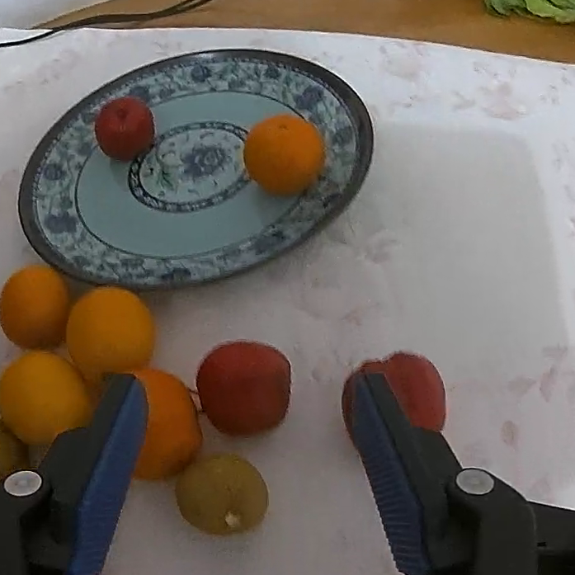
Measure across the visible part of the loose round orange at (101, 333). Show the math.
True span ≈ 3.3 cm
Edges: (64, 344), (154, 320)
Span in the image = √((154 − 64)² + (344 − 320)²) = 93 px
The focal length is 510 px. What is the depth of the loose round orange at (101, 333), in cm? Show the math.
Depth = focal length × true span ÷ span in the image = 510 × 3.3 ÷ 93 = 18.1 cm
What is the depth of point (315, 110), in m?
0.257
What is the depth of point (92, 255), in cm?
21.5
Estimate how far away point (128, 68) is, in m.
0.343
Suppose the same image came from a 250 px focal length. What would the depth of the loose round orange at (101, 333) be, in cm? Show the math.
Depth = focal length × true span ÷ span in the image = 250 × 3.3 ÷ 93 = 8.9 cm
